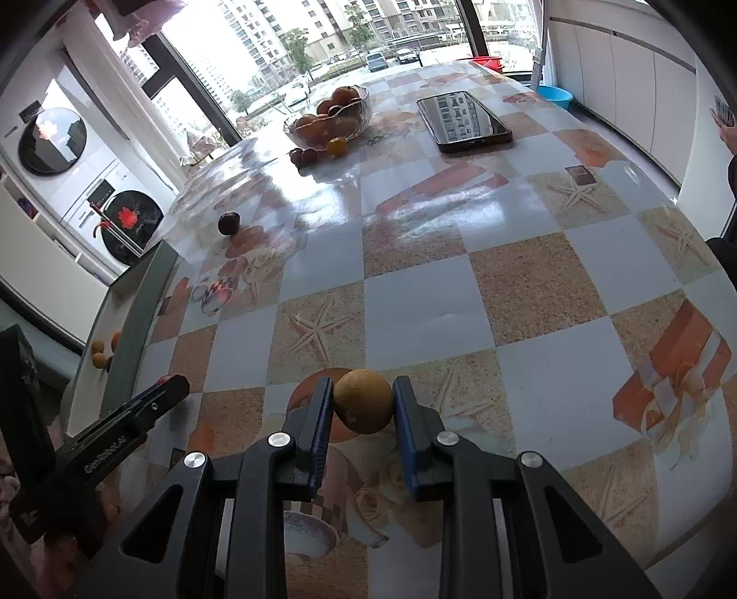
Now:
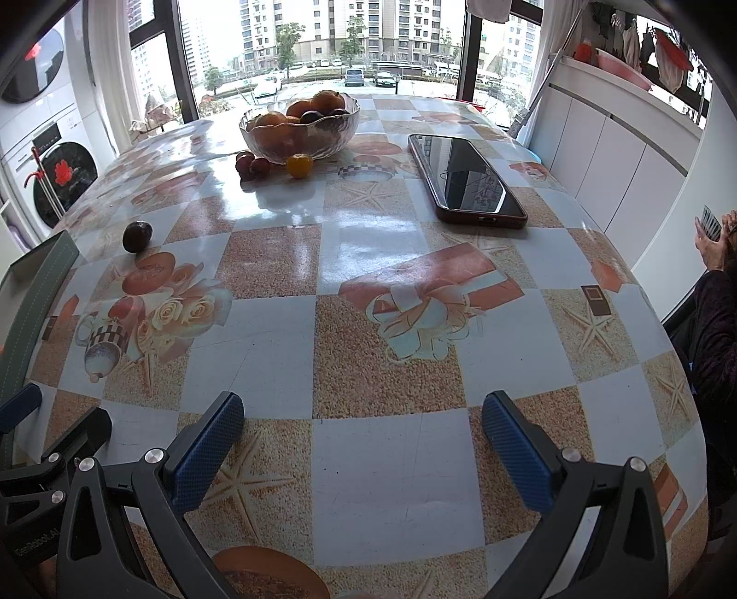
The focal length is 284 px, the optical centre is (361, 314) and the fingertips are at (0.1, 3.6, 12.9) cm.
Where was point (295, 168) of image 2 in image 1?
[334, 149]
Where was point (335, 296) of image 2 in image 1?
[373, 213]
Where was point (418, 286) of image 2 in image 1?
[428, 194]
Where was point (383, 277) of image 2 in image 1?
[404, 195]
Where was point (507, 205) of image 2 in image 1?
[495, 128]
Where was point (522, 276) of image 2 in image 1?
[508, 171]
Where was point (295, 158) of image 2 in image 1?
[332, 142]
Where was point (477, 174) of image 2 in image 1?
[472, 114]
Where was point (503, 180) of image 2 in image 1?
[492, 112]
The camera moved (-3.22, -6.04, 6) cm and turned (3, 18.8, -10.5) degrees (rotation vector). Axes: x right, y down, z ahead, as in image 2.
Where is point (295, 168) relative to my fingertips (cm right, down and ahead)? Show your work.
Match in image 1: (334, 149)
Lens distortion: too large to triangulate
Depth ≈ 21.2 cm
Right of the camera ≈ -5.6 cm
Down from the camera ≈ -12.4 cm
From the fingertips = (right, down, depth) − fingertips = (-5.6, -12.4, 21.2) − (0.1, 3.6, 12.9) = (-5.7, -16.0, 8.3) cm
Between the fingers? no
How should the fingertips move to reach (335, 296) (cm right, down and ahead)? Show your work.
Match in image 1: (373, 213)
Lens distortion: too large to triangulate
Depth ≈ 14.6 cm
Right of the camera = (x − centre x) × depth ÷ focal length = (335 − 361) × 14.6 ÷ 284 = -1.3 cm
Down from the camera = (y − centre y) × depth ÷ focal length = (296 − 314) × 14.6 ÷ 284 = -0.9 cm
From the fingertips = (right, down, depth) − fingertips = (-1.3, -0.9, 14.6) − (0.1, 3.6, 12.9) = (-1.4, -4.5, 1.7) cm
Between the fingers? no
